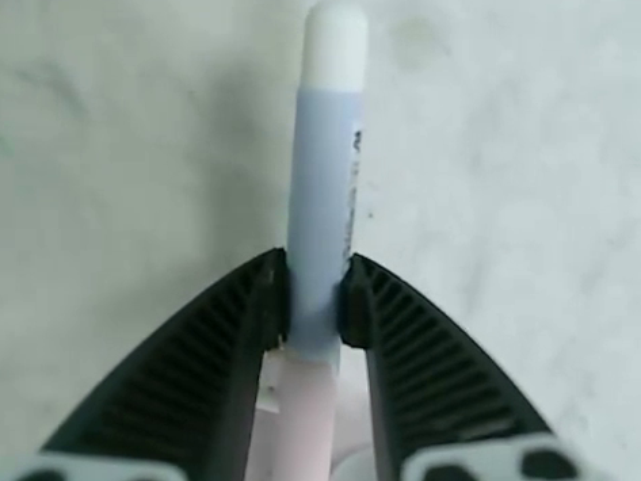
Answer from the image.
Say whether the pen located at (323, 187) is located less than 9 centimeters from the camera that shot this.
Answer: No.
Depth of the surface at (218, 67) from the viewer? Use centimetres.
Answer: Approximately 14.3 centimeters.
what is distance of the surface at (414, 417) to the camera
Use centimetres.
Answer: Approximately 8.9 centimeters.
